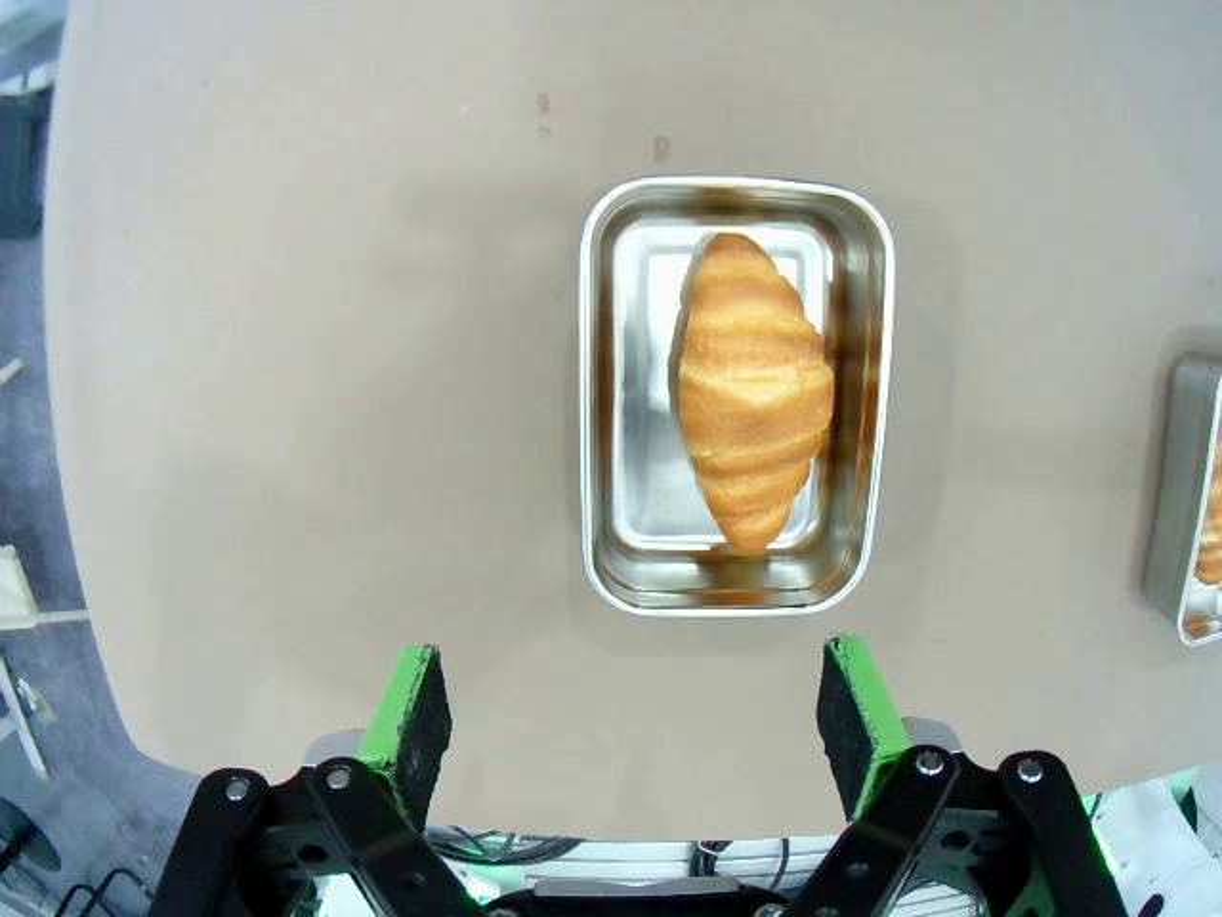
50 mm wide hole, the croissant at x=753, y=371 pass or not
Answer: no
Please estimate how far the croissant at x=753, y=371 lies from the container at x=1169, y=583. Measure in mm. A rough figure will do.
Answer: ~305 mm
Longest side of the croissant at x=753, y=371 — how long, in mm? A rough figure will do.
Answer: Best guess, 141 mm.
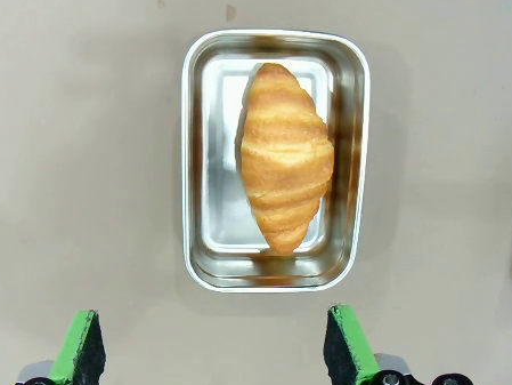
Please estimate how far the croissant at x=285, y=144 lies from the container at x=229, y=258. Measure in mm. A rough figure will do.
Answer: ~117 mm
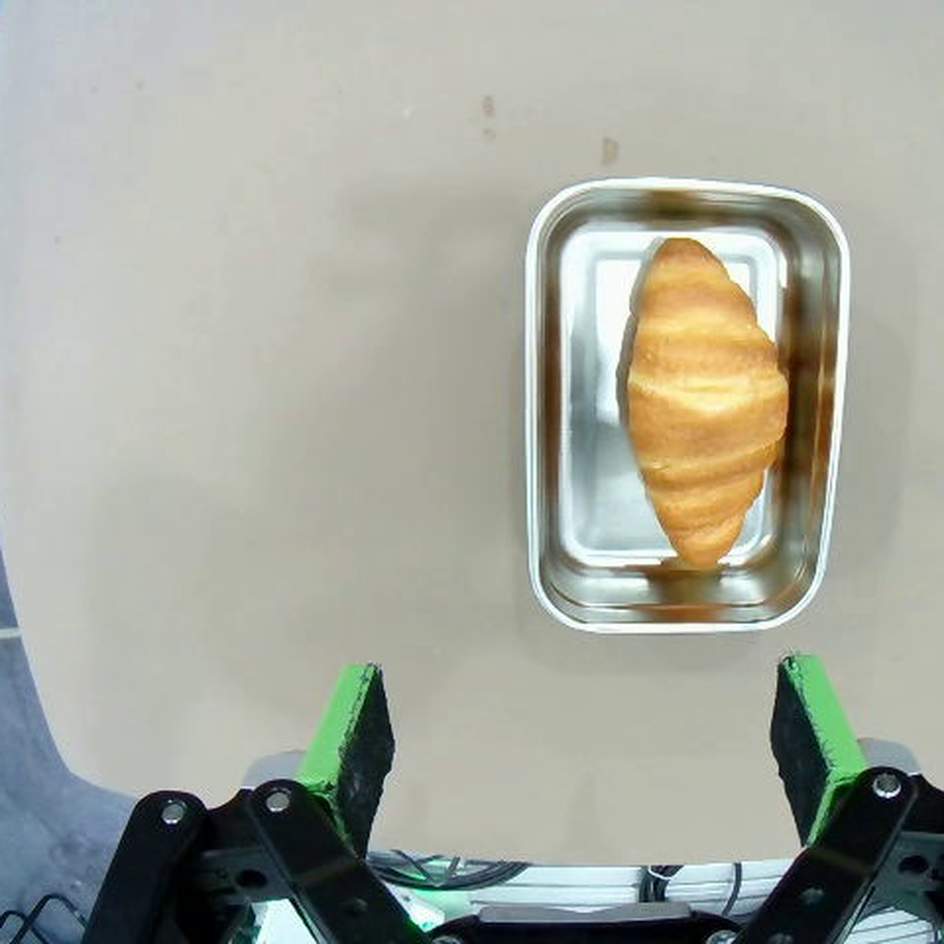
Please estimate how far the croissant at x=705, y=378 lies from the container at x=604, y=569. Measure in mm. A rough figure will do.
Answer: ~116 mm
